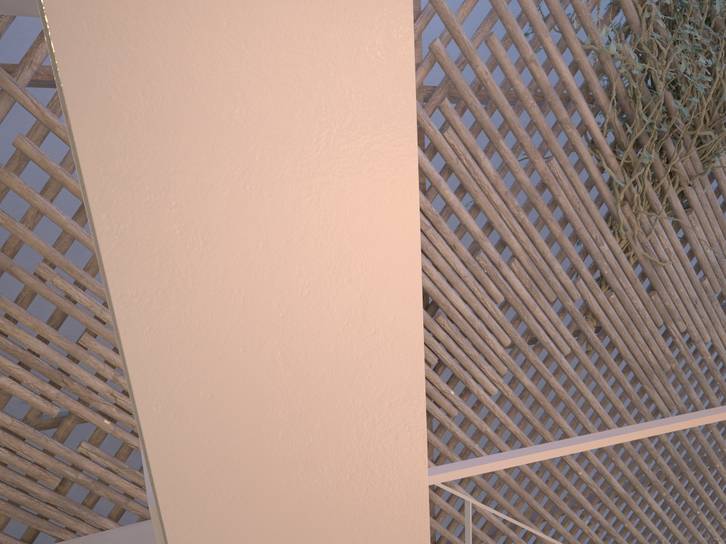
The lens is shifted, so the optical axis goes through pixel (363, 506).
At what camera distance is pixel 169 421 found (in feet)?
0.91

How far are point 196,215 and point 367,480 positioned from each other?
15 cm

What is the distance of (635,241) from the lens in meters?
2.18

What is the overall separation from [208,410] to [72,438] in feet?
10.2

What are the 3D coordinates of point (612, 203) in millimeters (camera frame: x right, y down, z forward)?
(891, -1081, 2080)

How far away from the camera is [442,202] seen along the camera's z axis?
3.30m

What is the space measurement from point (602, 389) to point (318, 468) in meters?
2.34

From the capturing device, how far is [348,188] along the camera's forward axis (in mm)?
269

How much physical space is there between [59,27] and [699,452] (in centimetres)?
326

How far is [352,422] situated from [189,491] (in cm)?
9

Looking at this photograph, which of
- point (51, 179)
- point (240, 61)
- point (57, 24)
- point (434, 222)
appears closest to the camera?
point (57, 24)

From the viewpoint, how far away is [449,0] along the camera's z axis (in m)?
2.96

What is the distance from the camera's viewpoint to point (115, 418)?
1543 millimetres

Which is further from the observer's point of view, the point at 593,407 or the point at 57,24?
the point at 593,407

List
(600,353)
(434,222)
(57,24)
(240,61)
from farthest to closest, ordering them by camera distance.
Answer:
(600,353) → (434,222) → (240,61) → (57,24)

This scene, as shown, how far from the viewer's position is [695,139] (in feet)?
6.92

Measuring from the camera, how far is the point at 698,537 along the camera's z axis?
3046mm

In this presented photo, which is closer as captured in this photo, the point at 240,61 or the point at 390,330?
the point at 240,61

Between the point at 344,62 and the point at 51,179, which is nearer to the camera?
the point at 344,62

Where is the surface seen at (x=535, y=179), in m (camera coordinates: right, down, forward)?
(1.02, -1.94, 3.45)

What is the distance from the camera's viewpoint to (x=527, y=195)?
192 cm

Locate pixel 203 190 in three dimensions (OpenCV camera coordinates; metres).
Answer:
(-0.07, -0.13, 0.25)

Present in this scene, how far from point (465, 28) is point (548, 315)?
202cm
